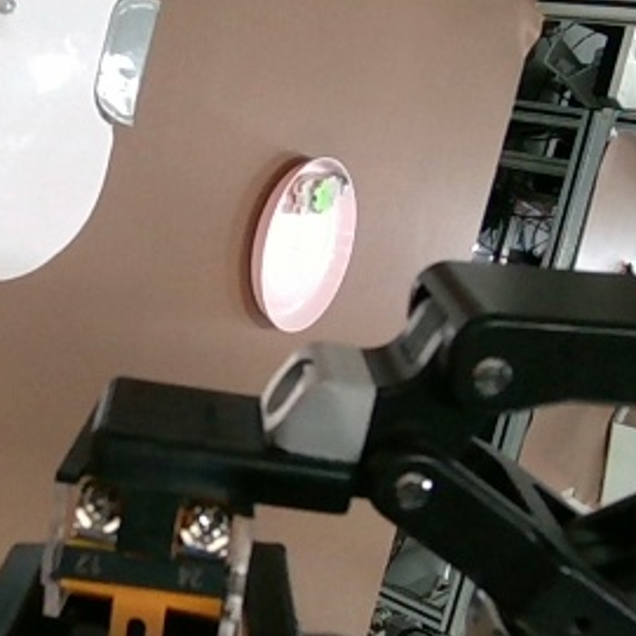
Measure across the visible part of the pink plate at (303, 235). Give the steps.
True size ≈ 17.7 cm
Edge pixels: (284, 330), (322, 158)
Size in pixels = sqrt((322 - 284)^2 + (330 - 158)^2) = 176 px
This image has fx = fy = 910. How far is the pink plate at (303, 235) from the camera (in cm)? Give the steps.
Depth = focal length * true size / size in pixels = 910 * 17.7 / 176 = 91.5 cm
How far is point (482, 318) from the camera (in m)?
0.126
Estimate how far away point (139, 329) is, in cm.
76.2
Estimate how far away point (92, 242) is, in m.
0.687
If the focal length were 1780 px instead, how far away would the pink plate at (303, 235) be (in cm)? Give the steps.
Depth = focal length * true size / size in pixels = 1780 * 17.7 / 176 = 179.0 cm
